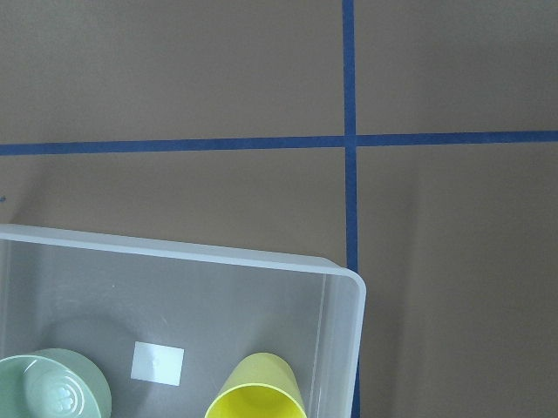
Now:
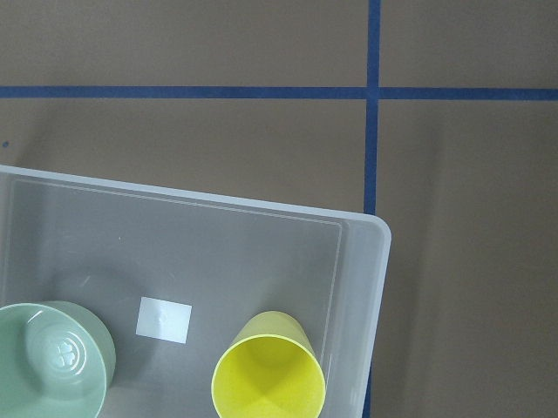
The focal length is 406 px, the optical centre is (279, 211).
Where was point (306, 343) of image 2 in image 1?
[293, 389]
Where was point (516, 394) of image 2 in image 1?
out of view
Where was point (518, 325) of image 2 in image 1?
[500, 359]
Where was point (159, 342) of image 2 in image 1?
[153, 385]
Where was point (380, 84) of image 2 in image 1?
[357, 132]
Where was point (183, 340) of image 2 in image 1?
[176, 383]
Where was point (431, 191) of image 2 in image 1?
[410, 232]
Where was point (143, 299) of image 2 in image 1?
[137, 343]
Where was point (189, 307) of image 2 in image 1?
[182, 351]
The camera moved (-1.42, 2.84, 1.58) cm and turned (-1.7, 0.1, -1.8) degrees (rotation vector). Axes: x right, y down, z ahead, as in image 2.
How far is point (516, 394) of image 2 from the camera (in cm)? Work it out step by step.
In image 1: out of view, so can't triangulate
Depth ≈ 35.3 cm
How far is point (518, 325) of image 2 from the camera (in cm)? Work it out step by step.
In image 1: (500, 359)
Lens distortion: small
Without the rotation = (500, 359) rotated by (1.7, -0.1, 1.8) degrees = (492, 352)
Disparity in y = 352 − 325 = 27 px
Pixels from centre = 352 − 211 = 141 px
Depth = (focal length × move down − pixels from centre × move ahead) / disparity = (406 × 2.84 − 141 × 1.58) / 27 = (1153.04 − 222.78) / 27 = 930.26 / 27 = 34.5 cm
